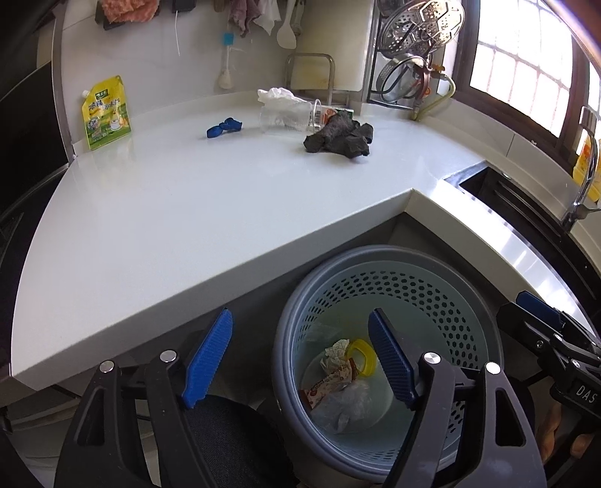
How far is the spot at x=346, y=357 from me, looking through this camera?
38.7 cm, roughly.

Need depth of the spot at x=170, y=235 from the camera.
Approximately 17.0 cm.

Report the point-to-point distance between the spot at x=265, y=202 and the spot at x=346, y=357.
It comes to 32.2 cm.

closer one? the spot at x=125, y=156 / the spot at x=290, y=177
the spot at x=290, y=177

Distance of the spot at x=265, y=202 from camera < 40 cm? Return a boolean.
True

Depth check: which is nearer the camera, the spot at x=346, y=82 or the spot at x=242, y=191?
The spot at x=242, y=191, it seems.

